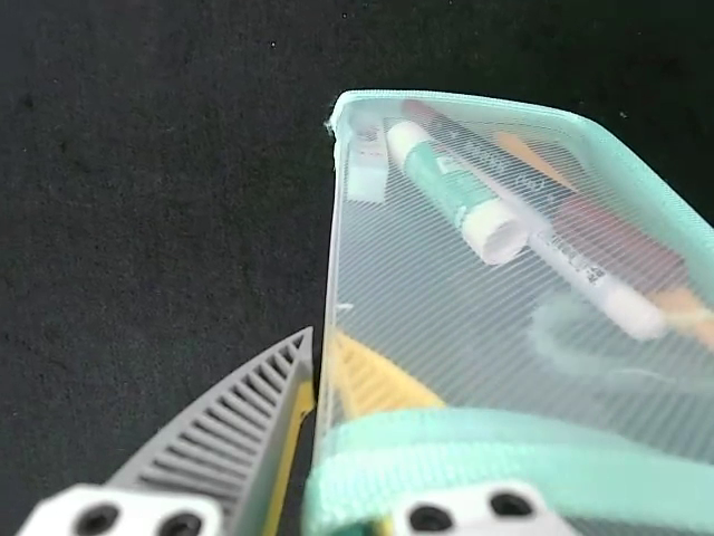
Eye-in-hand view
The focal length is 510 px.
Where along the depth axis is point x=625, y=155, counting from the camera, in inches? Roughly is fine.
8in

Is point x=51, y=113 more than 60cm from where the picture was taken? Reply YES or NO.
NO

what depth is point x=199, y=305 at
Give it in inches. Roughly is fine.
10in

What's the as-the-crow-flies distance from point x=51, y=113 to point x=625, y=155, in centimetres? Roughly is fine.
26cm

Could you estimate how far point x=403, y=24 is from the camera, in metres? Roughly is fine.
0.23m

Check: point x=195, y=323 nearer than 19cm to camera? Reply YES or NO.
NO

